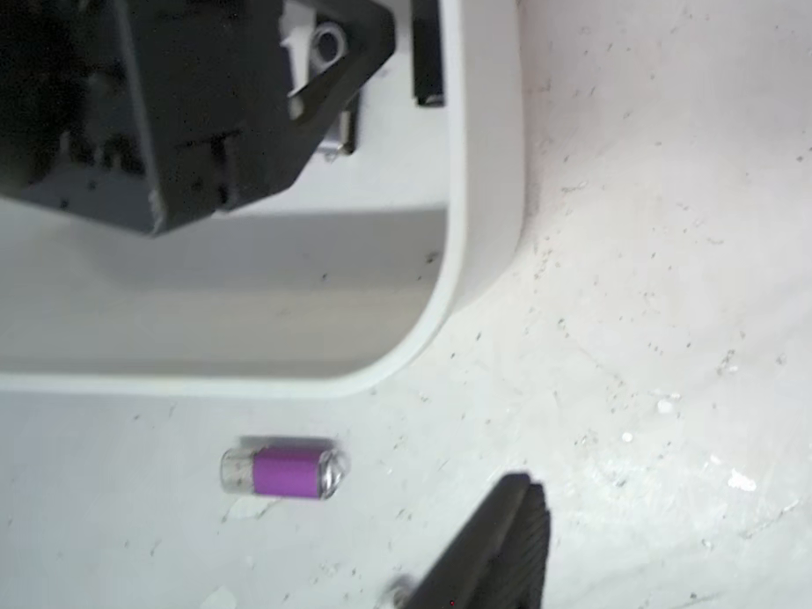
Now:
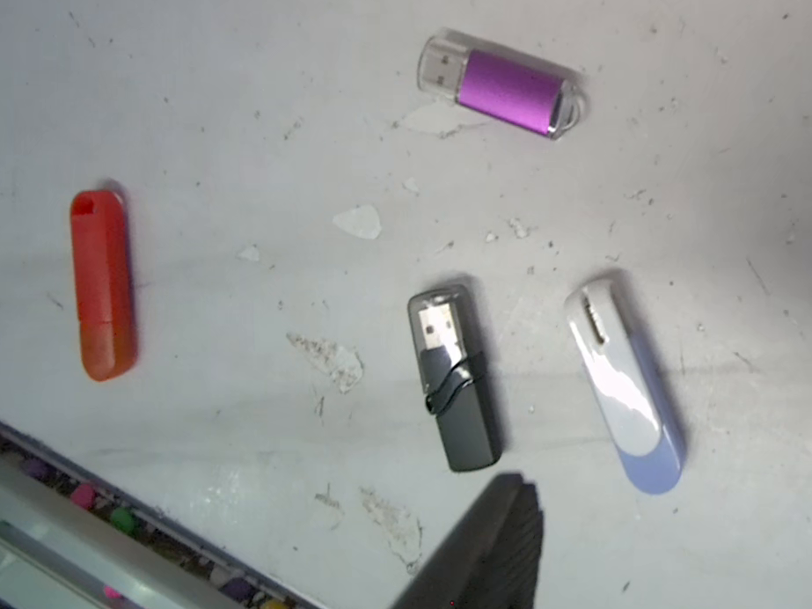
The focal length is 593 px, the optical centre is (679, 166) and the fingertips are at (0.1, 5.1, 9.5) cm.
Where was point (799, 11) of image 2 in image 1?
[460, 349]
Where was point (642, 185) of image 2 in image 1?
[400, 506]
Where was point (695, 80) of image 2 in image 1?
[411, 419]
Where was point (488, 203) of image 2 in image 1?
[303, 556]
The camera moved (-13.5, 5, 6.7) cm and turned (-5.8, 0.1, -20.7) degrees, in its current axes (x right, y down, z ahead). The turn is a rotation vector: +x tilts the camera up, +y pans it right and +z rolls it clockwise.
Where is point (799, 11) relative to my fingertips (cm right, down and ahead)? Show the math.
Same point in image 1: (460, 349)
Lens distortion: small
With the camera's turn undone = (460, 349) rotated by (5.8, -0.1, 20.7) degrees = (424, 200)
Disparity in x = 424 - 799 = -375 px
Pixels from centre = 424 - 679 = -255 px
Depth = (focal length * move right - pixels from centre * move ahead) / disparity = (593 * (-13.5) - (-255) * 6.7) / (-375) = (-8005.5 - (-1708.5)) / (-375) = -6297 / (-375) = 16.8 cm
Right of the camera ~ 3.4 cm
Down from the camera ~ -4.1 cm
From the fingertips = (right, down, depth) - fingertips = (3.4, -4.1, 16.8) - (0.1, 5.1, 9.5) = (3.3, -9.2, 7.3) cm
Between the fingers? no
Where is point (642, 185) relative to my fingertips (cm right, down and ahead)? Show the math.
Same point in image 1: (400, 506)
Lens distortion: small
With the camera's turn undone = (400, 506) rotated by (5.8, -0.1, 20.7) degrees = (323, 319)
Disparity in x = 323 - 642 = -319 px
Pixels from centre = 323 - 679 = -356 px
Depth = (focal length * move right - pixels from centre * move ahead) / disparity = (593 * (-13.5) - (-356) * 6.7) / (-319) = (-8005.5 - (-2385.2)) / (-319) = -5620.3 / (-319) = 17.6 cm
Right of the camera = (x - centre x) * depth / focal length = (642 - 679) * 17.6 / 593 = -1.1 cm
Down from the camera = (y - centre y) * depth / focal length = (185 - 166) * 17.6 / 593 = 0.6 cm
From the fingertips = (right, down, depth) - fingertips = (-1.1, 0.6, 17.6) - (0.1, 5.1, 9.5) = (-1.2, -4.5, 8.1) cm
Between the fingers? no
